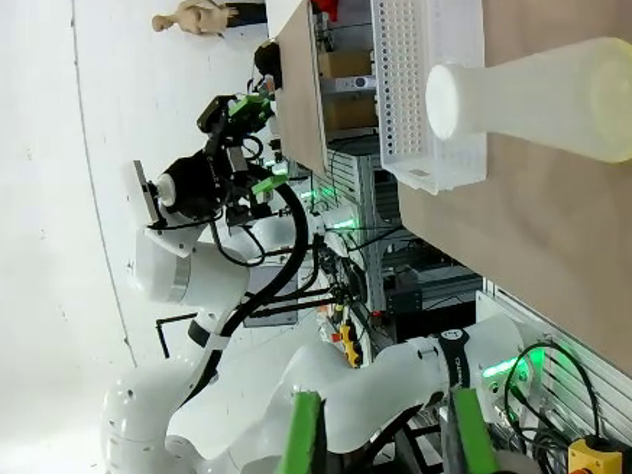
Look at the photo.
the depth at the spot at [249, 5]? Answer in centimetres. 386.7 cm
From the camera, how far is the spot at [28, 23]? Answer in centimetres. 347.1 cm
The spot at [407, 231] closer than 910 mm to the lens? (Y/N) N
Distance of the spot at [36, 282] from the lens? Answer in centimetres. 393.7 cm
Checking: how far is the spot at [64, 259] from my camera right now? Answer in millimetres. 3963 mm
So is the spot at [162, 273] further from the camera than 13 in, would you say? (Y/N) Y
